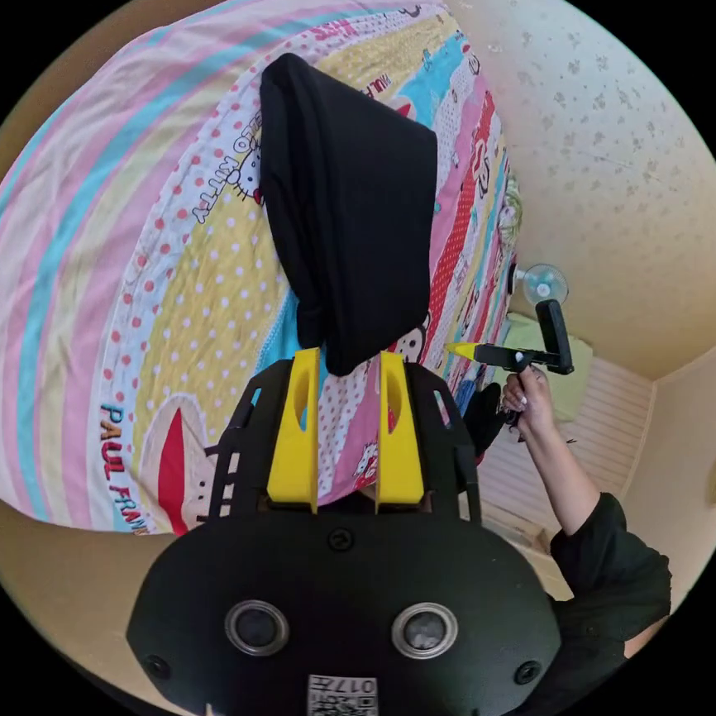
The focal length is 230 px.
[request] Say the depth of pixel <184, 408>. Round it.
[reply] 16 centimeters
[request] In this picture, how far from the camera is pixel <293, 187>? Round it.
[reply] 16 centimeters
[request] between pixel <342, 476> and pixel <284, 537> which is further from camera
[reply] pixel <342, 476>
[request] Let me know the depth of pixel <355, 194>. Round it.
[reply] 18 centimeters
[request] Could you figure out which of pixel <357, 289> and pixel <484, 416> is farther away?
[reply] pixel <484, 416>
